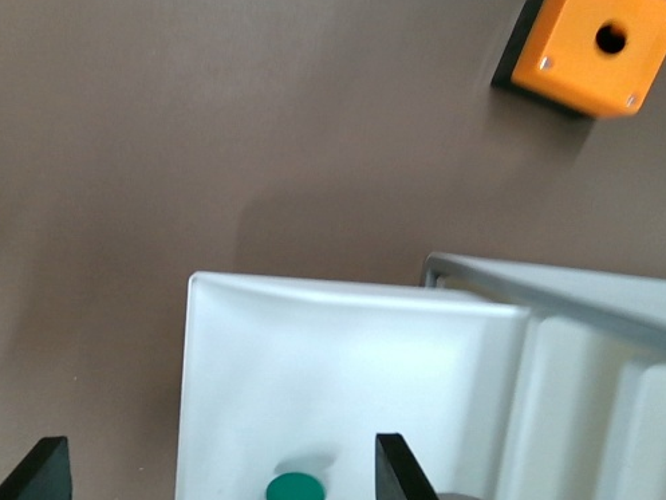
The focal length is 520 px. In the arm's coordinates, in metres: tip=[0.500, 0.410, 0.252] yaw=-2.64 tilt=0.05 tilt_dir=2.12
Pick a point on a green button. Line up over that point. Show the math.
Green button: pixel (296, 493)
Where the gripper would land: (236, 306)
Gap right in the picture ≈ 0.038 m
Gap up in the picture ≈ -0.122 m
Picture right, in the arm's axes = (cos(yaw), sin(yaw)) = (cos(-2.64), sin(-2.64)) = (-0.877, -0.481)
Picture up, in the arm's axes = (-sin(yaw), cos(yaw)) = (0.481, -0.877)
Move = gap right · picture right + gap up · picture up = 0.038 · (-0.877, -0.481) + (-0.122) · (0.481, -0.877) = (-0.092, 0.089) m
New position = tip + move = (0.500, 0.410) + (-0.092, 0.089) = (0.408, 0.499) m
Length of the move = √((-0.092)² + 0.089²) = 0.128 m
Lined up already (within 0.02 m)? 0.128 ≥ 0.02, so no
